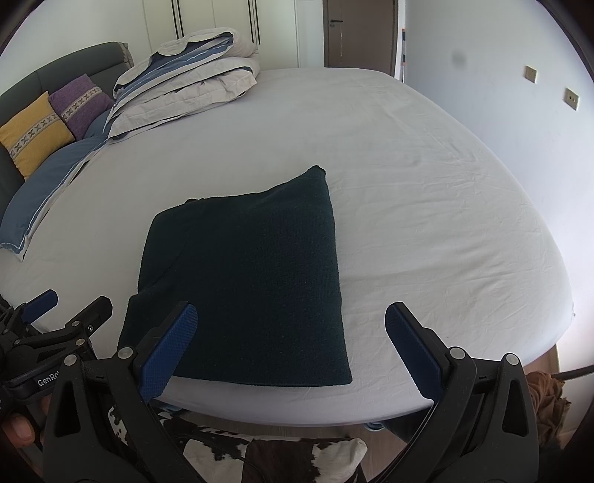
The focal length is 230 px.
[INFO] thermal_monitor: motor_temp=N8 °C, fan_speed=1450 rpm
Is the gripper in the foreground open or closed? The gripper is open, with its two fingers spread apart.
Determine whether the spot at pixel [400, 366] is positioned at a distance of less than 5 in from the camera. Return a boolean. False
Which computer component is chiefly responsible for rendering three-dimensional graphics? The graphics processing unit (GPU)
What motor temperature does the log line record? The log line records a motor temperature of N8 °C.
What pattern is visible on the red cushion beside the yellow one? The cushion beside the yellow one is purple rather than red, and it bears a pale patterned band.
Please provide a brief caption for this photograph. Dark cloth laid on a white-sheeted bed
